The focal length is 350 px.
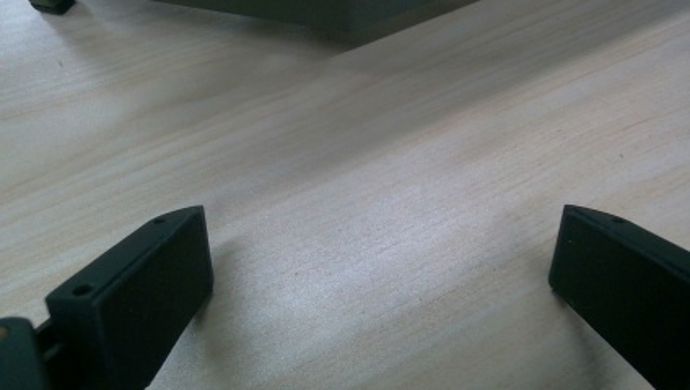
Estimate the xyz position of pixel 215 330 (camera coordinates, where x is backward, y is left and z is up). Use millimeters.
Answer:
(-78, 29, -30)

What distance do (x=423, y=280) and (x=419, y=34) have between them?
0.085 meters

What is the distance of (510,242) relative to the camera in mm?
88

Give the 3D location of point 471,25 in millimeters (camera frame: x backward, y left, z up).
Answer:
(-124, -44, 60)

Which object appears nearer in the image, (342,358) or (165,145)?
(342,358)

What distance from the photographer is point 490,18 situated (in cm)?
12.5

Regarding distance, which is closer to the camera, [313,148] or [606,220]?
[606,220]

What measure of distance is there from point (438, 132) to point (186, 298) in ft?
0.255

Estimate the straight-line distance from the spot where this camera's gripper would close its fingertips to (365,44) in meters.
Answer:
0.059

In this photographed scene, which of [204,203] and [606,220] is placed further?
[204,203]

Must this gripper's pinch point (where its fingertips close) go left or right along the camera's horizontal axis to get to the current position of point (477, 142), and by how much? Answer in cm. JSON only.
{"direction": "right", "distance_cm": 2.8}

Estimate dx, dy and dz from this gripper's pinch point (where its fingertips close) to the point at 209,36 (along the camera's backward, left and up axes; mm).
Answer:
(-7, 56, 62)

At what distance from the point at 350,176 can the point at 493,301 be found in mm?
47

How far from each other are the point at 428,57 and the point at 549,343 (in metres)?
0.089

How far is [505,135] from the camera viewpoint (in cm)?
10.2

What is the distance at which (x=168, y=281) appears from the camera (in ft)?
0.209

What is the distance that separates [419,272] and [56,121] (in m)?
0.112

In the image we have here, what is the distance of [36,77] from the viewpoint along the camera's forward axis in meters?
0.111

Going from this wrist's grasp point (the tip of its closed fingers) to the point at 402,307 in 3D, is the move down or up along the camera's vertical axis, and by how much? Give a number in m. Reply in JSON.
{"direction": "down", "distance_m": 0.018}

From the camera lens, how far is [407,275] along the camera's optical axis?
8.4 cm

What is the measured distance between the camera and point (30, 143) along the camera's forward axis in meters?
0.100

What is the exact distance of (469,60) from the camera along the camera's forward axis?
116 millimetres

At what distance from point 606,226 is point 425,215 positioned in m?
0.038

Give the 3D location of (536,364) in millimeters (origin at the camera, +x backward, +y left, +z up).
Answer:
(-75, -41, -36)

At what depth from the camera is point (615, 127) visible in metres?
0.104
